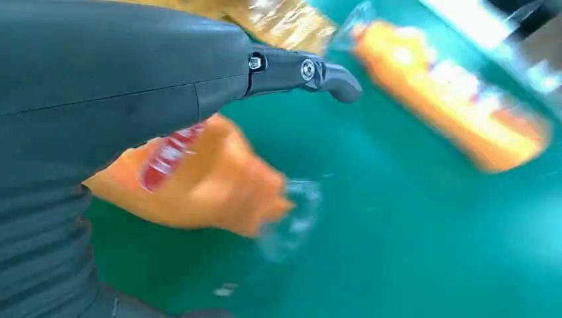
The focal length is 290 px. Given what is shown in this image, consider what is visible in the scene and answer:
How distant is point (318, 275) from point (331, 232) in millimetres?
35

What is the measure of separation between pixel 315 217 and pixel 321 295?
0.055 m

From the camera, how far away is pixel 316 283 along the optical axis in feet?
0.643

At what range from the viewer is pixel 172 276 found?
0.159 meters

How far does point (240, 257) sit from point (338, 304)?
77 millimetres

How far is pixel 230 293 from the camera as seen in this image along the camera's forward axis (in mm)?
169

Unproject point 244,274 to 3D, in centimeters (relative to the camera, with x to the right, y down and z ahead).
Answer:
(-2.6, 7.2, 17.8)

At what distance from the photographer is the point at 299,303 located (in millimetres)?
184

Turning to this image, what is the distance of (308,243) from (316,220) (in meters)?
0.021

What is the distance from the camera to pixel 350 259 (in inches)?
8.54

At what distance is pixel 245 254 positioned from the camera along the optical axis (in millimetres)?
184

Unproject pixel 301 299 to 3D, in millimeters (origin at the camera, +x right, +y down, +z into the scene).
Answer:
(10, 91, 186)

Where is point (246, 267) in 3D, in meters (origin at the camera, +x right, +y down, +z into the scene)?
(-0.025, 0.068, 0.180)

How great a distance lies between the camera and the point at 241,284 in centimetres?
17.4

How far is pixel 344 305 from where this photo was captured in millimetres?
197

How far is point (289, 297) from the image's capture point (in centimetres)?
18.3
